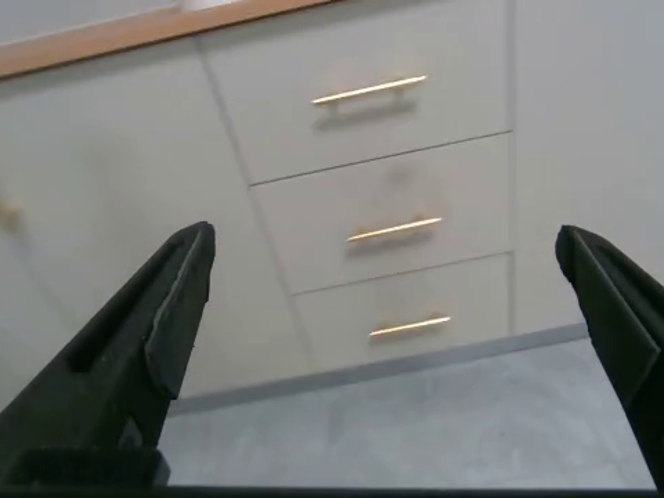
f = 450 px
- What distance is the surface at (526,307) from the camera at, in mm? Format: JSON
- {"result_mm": 870}
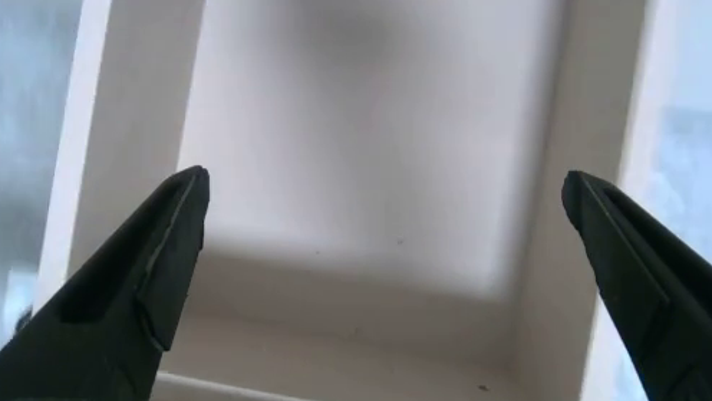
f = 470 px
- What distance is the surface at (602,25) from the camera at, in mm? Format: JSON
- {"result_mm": 321}
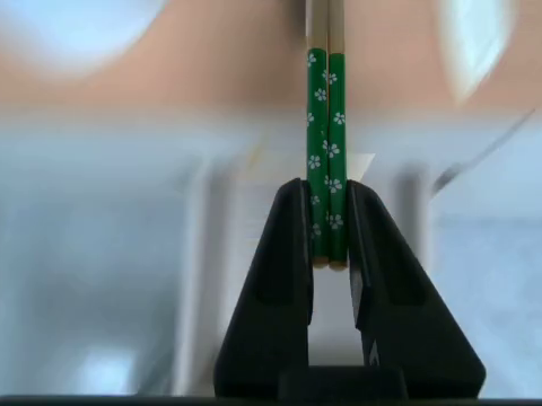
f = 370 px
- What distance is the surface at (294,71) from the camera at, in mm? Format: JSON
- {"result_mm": 303}
